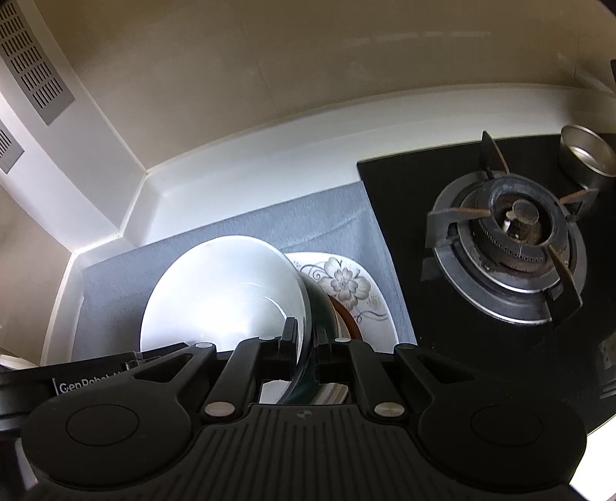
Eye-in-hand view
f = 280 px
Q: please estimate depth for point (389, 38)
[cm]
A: about 31.2cm
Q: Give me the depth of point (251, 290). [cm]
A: about 16.9cm
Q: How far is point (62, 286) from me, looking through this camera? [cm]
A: about 36.7cm
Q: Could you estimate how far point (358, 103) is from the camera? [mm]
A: about 396mm
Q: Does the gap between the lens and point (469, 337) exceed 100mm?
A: yes
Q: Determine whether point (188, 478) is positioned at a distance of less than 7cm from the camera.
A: yes
